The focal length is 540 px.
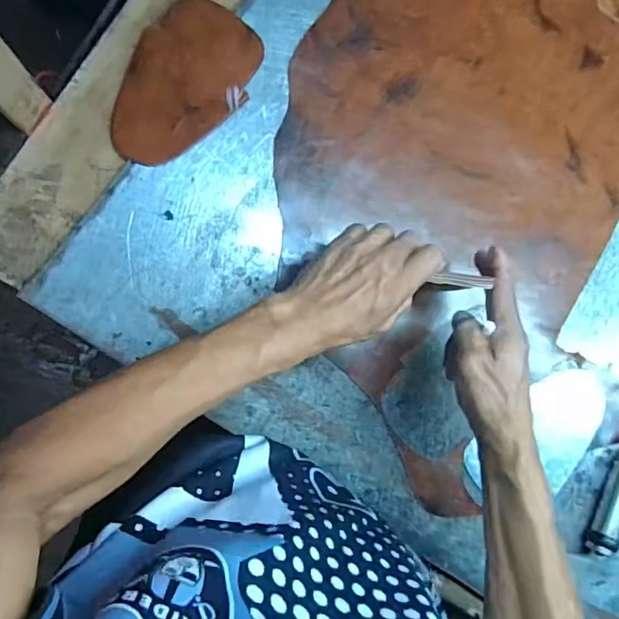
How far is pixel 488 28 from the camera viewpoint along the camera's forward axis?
1.845 ft

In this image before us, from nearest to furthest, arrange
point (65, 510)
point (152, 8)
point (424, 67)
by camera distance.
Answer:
point (65, 510) < point (152, 8) < point (424, 67)

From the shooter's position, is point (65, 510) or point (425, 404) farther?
point (425, 404)

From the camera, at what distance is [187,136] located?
492 mm

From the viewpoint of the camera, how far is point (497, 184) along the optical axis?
1.860 ft

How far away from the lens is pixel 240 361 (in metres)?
0.374

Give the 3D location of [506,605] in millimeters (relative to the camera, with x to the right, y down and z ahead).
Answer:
(139, 213, 405)

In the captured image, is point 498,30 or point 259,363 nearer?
point 259,363

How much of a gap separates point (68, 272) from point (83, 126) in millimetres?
136

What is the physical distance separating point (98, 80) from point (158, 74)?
5.8 cm

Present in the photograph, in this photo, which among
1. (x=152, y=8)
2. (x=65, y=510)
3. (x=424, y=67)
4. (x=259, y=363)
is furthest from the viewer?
(x=424, y=67)

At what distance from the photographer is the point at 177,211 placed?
492 mm

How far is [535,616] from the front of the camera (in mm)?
391

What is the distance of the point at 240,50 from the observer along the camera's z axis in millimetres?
498

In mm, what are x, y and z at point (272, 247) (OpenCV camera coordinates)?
(-39, -60, 513)

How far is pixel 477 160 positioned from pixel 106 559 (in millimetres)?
485

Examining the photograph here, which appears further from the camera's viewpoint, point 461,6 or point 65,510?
point 461,6

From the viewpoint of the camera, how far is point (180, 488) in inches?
15.33

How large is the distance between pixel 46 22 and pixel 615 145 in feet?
4.246

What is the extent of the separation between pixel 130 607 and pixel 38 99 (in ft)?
1.380

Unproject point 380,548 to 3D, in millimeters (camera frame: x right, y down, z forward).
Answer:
(46, 165, 380)

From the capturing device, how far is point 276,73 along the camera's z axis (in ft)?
1.685

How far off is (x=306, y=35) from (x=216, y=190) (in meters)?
0.175
